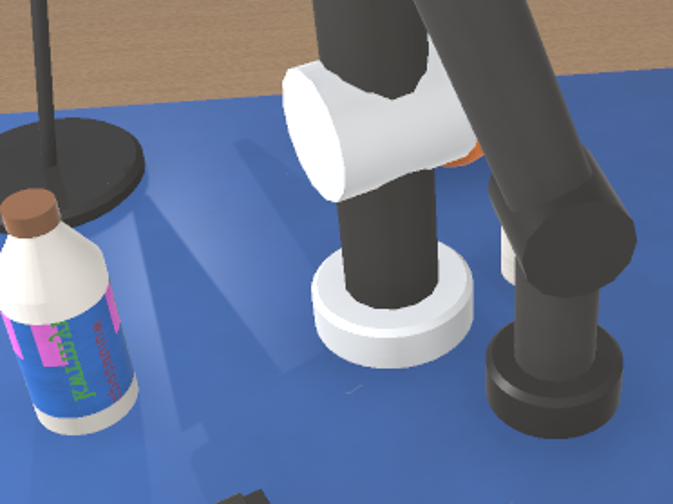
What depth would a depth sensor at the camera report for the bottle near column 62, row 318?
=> 67.5 cm
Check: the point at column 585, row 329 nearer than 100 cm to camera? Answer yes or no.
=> yes
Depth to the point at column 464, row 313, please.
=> 75.0 cm
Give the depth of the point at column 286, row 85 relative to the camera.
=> 68.7 cm
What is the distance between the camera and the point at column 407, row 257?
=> 72.1 cm
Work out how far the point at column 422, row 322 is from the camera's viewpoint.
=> 73.2 cm
